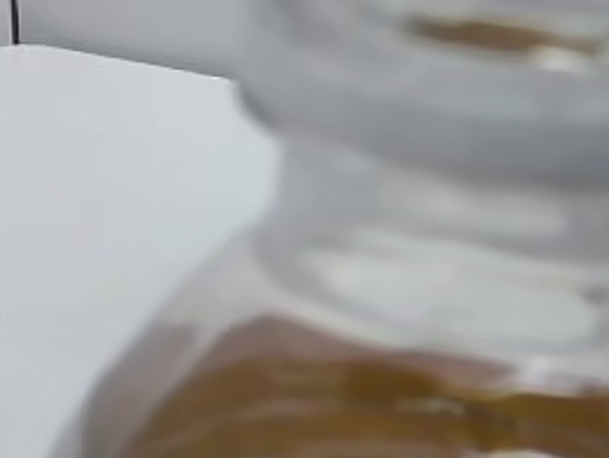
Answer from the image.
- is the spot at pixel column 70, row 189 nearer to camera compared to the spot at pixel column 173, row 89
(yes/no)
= yes
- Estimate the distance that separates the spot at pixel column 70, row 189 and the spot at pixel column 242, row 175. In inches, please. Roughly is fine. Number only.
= 3
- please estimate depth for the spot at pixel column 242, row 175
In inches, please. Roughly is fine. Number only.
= 22
